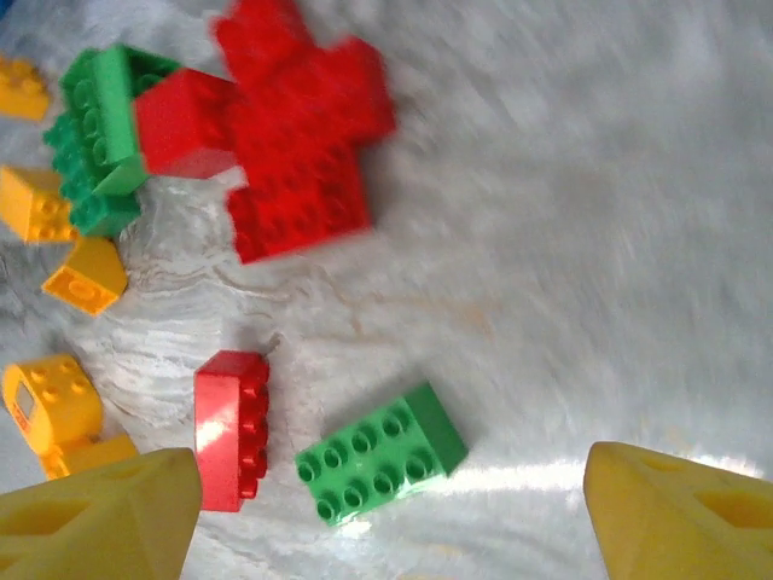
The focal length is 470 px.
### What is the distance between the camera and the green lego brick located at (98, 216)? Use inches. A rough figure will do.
Estimated at 10 inches.

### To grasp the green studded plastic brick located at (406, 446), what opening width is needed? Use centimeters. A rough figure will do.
Close to 3 centimeters.

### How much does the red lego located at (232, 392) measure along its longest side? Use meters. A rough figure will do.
Best guess, 0.07 meters.

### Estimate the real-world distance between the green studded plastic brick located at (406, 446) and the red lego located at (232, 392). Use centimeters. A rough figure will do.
Looks like 8 centimeters.

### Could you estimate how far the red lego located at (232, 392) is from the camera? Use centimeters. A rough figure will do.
Approximately 19 centimeters.

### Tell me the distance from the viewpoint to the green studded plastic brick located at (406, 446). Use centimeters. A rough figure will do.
Estimated at 16 centimeters.

